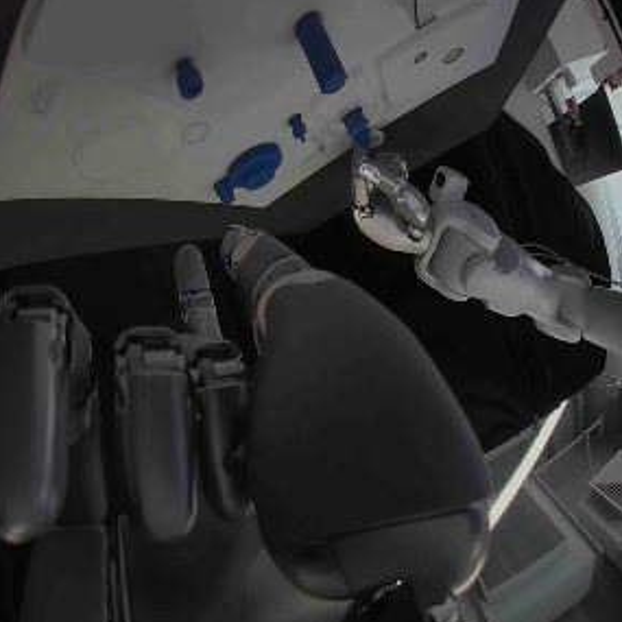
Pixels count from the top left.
Question: Using depth, how far is the point at column 280, row 14 from the point at column 81, row 25 (cm)? Round it.
Answer: ~10 centimeters

Question: What is the distance between the camera and the point at column 125, row 73 (cm)? Round it.
Answer: ~10 centimeters

Question: Judging by depth only, is the point at column 422, row 94 nearer to the viewer than the point at column 481, row 201?
Answer: Yes

Question: How much more distant from the viewpoint is the point at column 280, row 14 than the point at column 81, row 25 (cm)? Round it.
Answer: ~5 centimeters

Question: From this vantage point, how far off is the point at column 485, row 94 (cm)? Round it.
Answer: ~41 centimeters

Question: Please give distance of the point at column 105, row 160 from the point at column 481, row 201. (Unit: cm) Round it.
Answer: ~145 centimeters

Question: How far off is the point at column 105, row 160 from whoever took this picture (cm)? Round it.
Answer: ~16 centimeters

